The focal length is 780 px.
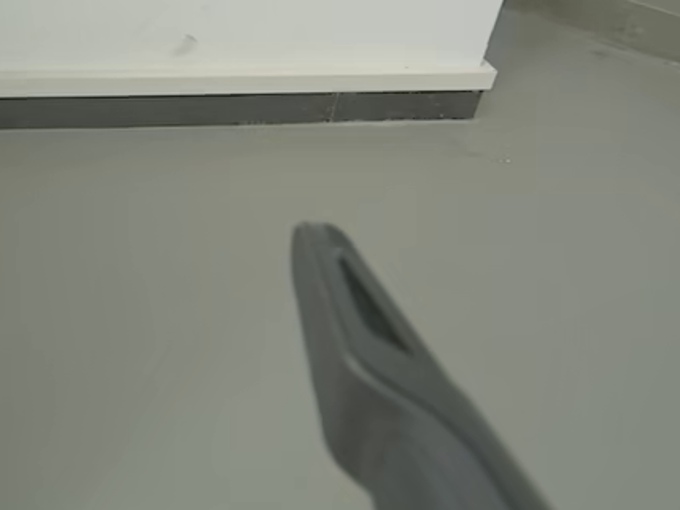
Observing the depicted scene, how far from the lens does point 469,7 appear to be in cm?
91.8

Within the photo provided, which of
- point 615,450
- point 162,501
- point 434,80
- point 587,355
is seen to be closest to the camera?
point 162,501

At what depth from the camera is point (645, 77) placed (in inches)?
47.57

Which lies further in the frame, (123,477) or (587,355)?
(587,355)

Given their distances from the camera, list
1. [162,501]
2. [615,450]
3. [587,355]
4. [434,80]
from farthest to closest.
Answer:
[434,80]
[587,355]
[615,450]
[162,501]

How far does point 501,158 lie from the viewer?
0.983 m

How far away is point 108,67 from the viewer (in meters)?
0.826

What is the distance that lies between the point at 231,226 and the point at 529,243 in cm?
30.1

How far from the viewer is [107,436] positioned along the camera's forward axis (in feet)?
1.889

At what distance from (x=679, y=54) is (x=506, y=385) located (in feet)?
2.576

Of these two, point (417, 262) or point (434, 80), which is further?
point (434, 80)

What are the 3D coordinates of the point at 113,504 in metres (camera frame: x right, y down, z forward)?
(-0.155, 0.174, 0.538)

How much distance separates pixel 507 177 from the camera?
95.3cm

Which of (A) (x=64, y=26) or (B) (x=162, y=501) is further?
(A) (x=64, y=26)

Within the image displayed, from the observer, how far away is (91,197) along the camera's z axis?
78.0 cm

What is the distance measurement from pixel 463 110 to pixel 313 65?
20.5 centimetres

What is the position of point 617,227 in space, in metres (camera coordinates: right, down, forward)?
(0.279, -0.031, 0.922)

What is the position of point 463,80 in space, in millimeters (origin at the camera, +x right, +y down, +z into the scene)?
(137, -204, 968)

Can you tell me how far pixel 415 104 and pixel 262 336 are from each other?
41.3 cm

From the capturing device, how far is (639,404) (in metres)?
0.730

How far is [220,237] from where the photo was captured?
0.774 m

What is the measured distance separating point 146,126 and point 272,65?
0.159 meters
